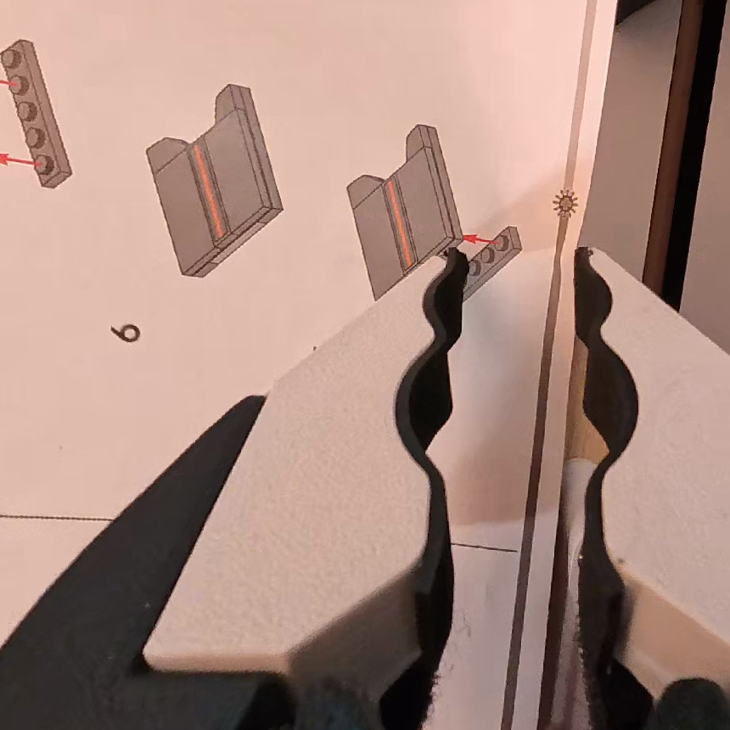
What's the distance from my viewpoint to the spot at (139, 298)? (in cm) Answer: About 14.8 centimeters.
What's the distance from my viewpoint to the spot at (42, 101)? (in cm) Answer: About 14.4 centimeters.
What's the distance from my viewpoint to the spot at (716, 507)? (in cm) Answer: About 7.1 centimeters.
What's the distance from my viewpoint to the spot at (440, 137)? (in cm) Answer: About 14.7 centimeters.
What's the distance from my viewpoint to the spot at (563, 564)? (in cm) Answer: About 14.7 centimeters.
What's the distance from my viewpoint to the spot at (505, 707)? (in cm) Answer: About 14.5 centimeters.
does the camera sit more than 20 centimeters from the spot at (725, 279)
Write 1 for yes and 0 for no. Answer: 1
How far is the spot at (42, 101) located from the spot at (505, 707)? (in cm) Answer: About 15.1 centimeters.
